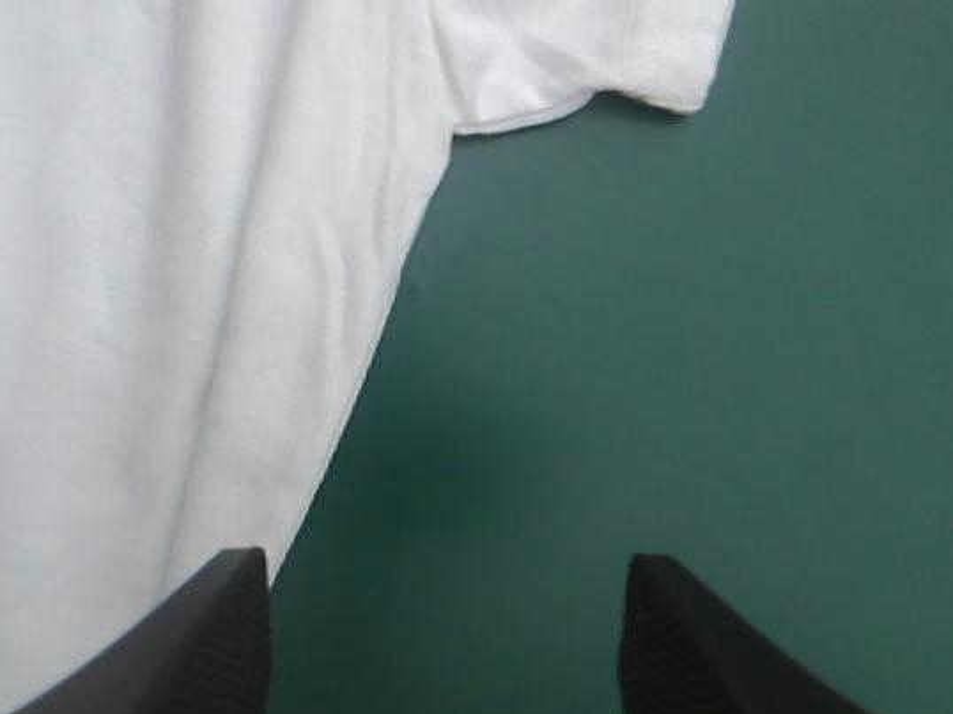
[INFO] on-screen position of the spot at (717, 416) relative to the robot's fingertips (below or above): above
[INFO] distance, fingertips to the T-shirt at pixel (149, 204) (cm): 12.9
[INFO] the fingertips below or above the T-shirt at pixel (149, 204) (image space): below
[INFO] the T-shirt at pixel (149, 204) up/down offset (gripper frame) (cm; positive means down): -4.0
